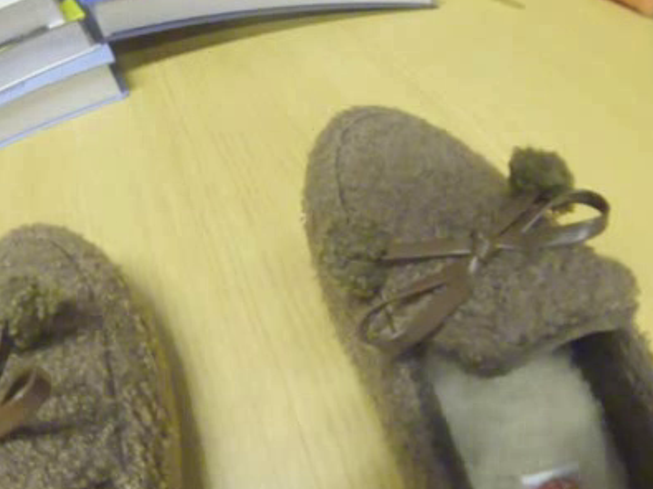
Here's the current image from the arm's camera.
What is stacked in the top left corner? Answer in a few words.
A few books
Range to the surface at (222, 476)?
Around 17.8 centimeters.
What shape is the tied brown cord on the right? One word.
Bow
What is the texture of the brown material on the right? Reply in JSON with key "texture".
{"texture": "fuzzy"}
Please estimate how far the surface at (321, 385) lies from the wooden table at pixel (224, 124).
Best guess: 18.4 centimeters.
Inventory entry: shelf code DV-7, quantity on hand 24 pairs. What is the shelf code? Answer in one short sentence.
The shelf code is DV-7.
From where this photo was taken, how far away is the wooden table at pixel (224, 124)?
Its depth is about 30.6 centimeters.
